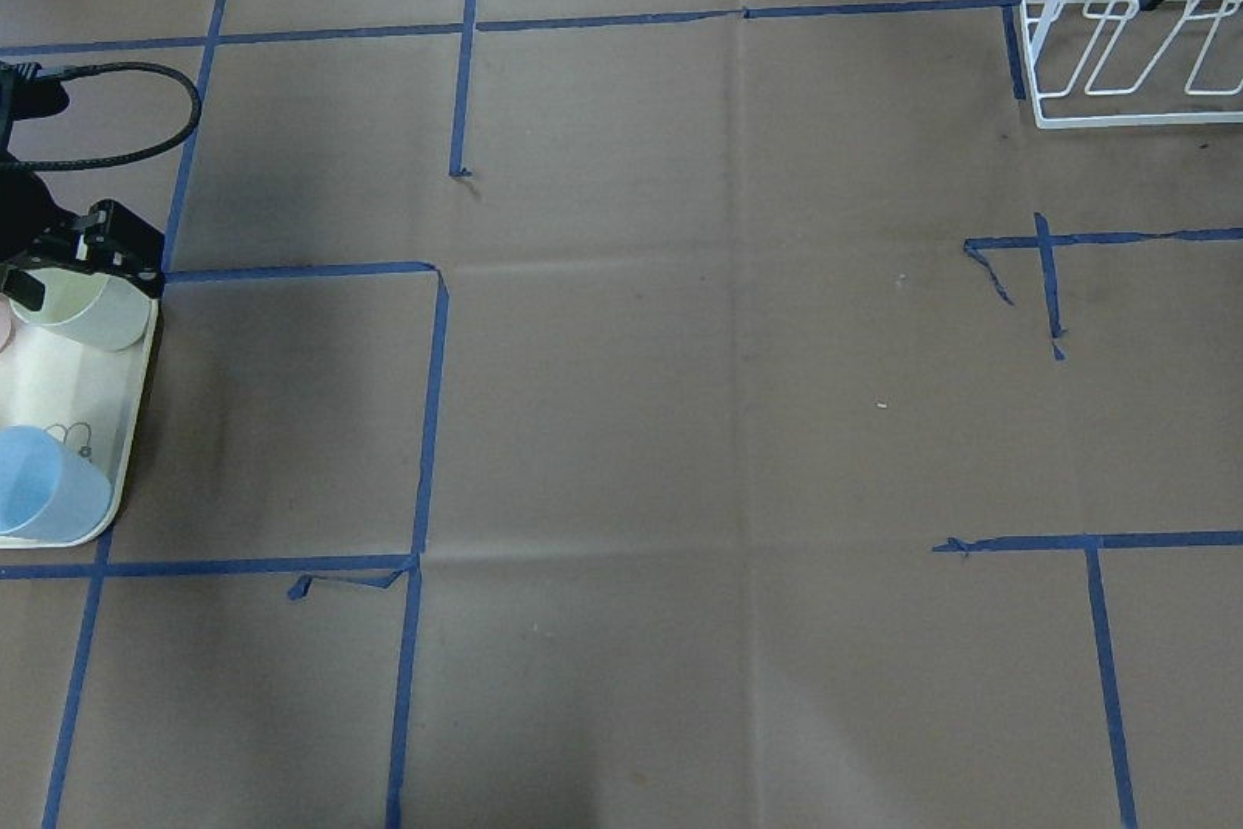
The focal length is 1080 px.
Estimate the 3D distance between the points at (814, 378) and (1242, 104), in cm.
43.7
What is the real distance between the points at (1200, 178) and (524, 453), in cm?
58.8
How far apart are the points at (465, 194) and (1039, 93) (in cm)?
49.6
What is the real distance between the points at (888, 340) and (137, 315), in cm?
59.4
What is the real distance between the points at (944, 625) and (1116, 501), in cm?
15.7
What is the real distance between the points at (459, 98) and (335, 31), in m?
0.15
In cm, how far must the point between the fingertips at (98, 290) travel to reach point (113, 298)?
2.6
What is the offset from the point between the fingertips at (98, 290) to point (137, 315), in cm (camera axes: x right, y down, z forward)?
0.0, 2.1, 5.4
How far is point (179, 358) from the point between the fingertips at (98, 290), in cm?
9.2
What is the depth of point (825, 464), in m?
0.81
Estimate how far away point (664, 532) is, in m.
0.80
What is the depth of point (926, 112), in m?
0.93
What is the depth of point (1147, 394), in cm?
82.1
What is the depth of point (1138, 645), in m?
0.75
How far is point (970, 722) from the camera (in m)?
0.73
